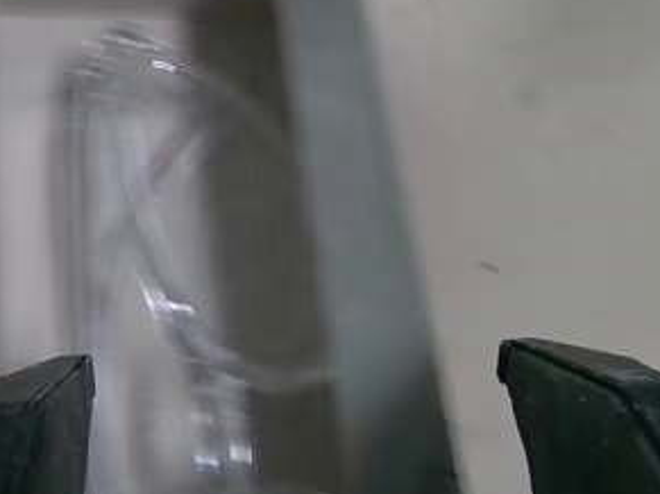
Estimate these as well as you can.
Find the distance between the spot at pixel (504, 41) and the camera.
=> ~16.1cm
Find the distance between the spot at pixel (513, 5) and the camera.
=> ~16.3cm
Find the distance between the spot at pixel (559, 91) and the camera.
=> ~15.8cm
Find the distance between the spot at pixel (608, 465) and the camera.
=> ~8.1cm
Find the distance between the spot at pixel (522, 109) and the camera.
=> ~15.6cm
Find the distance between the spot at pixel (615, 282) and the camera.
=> ~14.6cm
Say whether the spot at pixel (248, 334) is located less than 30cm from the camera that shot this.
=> yes
